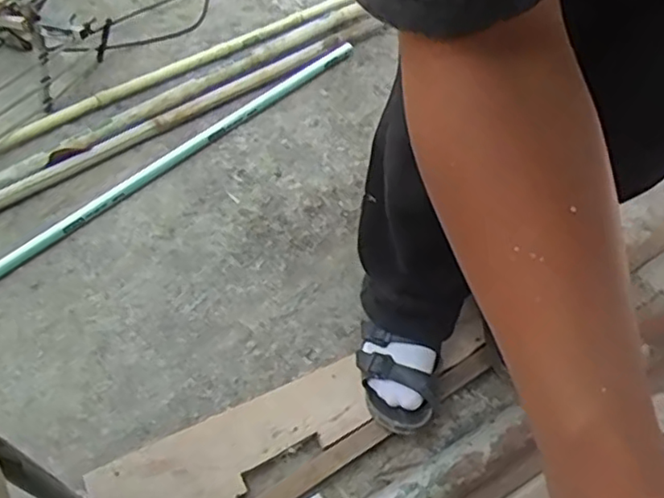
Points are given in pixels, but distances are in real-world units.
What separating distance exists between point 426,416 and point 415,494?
10.8cm

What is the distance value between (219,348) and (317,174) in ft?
1.292

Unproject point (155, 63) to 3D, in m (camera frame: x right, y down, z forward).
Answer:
(-0.375, -0.395, 1.330)

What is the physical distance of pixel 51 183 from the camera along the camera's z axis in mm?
1104

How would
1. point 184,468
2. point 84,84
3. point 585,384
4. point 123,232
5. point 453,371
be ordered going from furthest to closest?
point 84,84 → point 123,232 → point 453,371 → point 184,468 → point 585,384

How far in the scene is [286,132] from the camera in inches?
49.76

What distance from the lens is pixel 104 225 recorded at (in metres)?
1.063

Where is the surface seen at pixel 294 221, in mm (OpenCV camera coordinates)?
(-67, -48, 1118)

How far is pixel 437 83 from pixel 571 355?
0.134 m

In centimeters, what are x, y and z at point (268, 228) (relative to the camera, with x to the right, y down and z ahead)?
(-11.2, -3.5, 110.0)

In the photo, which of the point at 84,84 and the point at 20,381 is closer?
the point at 20,381

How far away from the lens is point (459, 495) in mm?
825

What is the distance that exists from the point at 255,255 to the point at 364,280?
0.635 ft

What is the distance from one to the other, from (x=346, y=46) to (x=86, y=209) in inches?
26.52

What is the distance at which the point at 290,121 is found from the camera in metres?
1.277

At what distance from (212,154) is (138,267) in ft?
0.919

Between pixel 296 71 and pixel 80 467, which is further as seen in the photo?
pixel 296 71

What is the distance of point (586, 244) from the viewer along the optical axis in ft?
0.923

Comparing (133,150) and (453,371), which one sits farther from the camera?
(133,150)

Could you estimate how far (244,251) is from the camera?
1.070m

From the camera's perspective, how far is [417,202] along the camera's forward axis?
773 millimetres

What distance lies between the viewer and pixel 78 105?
1210 millimetres

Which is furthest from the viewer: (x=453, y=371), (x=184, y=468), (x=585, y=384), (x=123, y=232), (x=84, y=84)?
(x=84, y=84)
